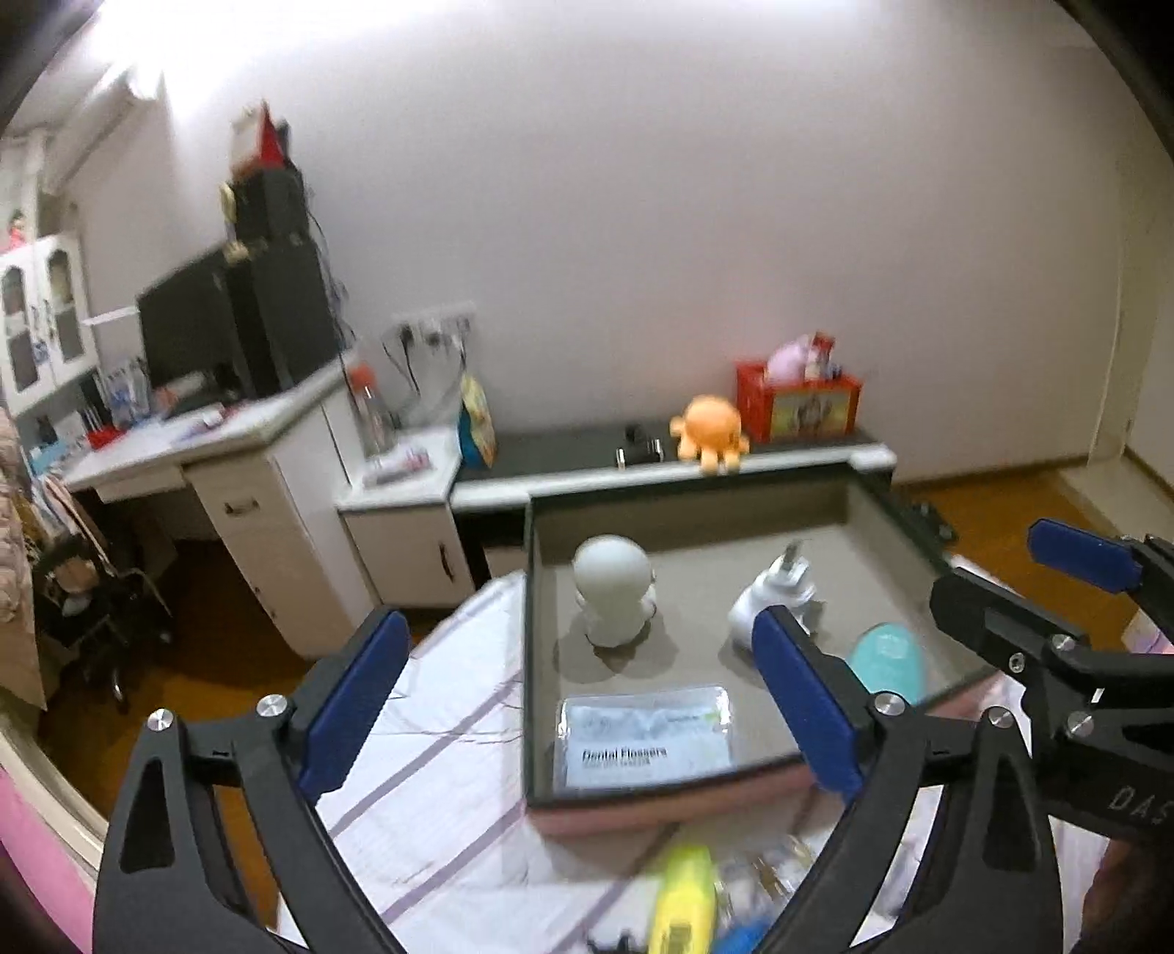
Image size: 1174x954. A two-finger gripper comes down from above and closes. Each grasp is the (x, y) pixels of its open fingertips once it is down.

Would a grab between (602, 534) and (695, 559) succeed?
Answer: No

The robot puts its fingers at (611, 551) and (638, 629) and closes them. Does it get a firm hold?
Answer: Yes

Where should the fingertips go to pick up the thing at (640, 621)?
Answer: [[565, 572], [662, 611]]

